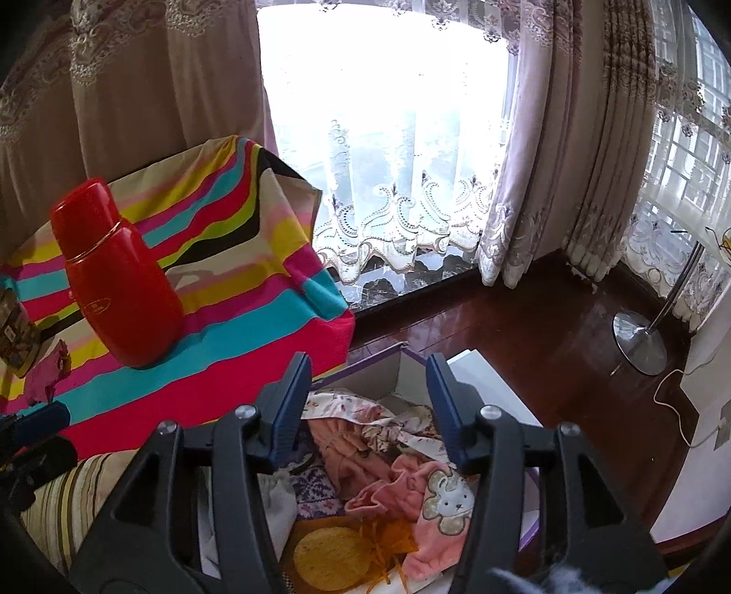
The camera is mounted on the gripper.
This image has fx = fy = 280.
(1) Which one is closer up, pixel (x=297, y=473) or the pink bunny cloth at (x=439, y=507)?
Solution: The pink bunny cloth at (x=439, y=507)
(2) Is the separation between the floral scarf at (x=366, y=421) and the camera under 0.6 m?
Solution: Yes
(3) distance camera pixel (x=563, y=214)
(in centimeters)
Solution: 112 cm
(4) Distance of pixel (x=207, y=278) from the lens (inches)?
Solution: 16 in
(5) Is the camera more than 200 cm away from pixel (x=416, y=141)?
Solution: No
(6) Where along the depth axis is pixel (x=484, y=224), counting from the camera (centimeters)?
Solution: 112 cm
